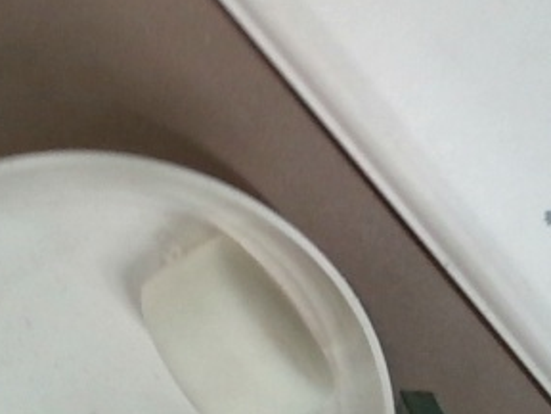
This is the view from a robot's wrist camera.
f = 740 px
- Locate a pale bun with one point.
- 238,347
